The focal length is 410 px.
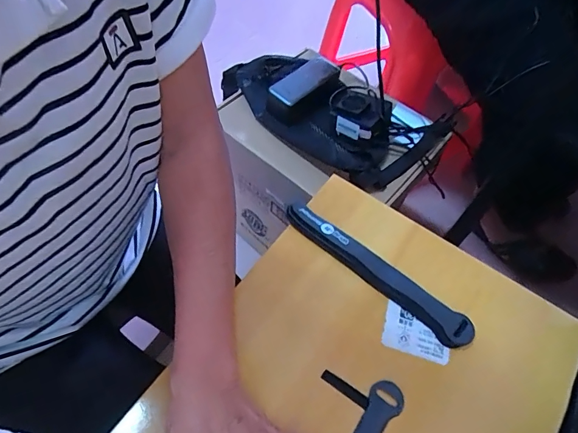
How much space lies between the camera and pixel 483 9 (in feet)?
2.719

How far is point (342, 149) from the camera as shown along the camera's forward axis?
0.675 meters

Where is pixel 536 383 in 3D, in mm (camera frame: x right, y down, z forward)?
(204, 137, 339)

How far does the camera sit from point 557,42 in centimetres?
66.3

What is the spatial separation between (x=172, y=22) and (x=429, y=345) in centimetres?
32.7

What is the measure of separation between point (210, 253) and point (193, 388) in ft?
0.326

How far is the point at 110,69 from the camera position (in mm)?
257

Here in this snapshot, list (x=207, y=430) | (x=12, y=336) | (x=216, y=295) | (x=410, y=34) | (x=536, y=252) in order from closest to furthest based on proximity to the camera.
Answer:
(x=207, y=430) < (x=216, y=295) < (x=12, y=336) < (x=410, y=34) < (x=536, y=252)

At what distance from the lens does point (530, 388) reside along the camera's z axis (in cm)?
33.7

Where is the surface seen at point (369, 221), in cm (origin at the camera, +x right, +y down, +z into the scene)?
(8.5, 0.5, 43.7)

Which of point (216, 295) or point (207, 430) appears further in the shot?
point (216, 295)

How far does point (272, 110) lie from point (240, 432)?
0.534m

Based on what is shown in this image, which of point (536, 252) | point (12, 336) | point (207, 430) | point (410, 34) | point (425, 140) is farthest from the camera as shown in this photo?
point (536, 252)

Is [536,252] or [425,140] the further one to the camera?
[536,252]

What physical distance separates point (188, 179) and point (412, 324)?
0.764 ft

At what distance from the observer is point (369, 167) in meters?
0.640

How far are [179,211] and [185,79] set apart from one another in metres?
0.107

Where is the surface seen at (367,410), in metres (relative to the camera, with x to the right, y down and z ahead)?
(0.063, 0.155, 0.330)

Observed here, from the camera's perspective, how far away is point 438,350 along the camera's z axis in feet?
1.183

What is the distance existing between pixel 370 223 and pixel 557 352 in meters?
0.198

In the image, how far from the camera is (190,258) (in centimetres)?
32.6

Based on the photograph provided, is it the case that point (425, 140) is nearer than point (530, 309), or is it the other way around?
point (530, 309)

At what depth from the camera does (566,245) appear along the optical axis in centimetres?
98.5
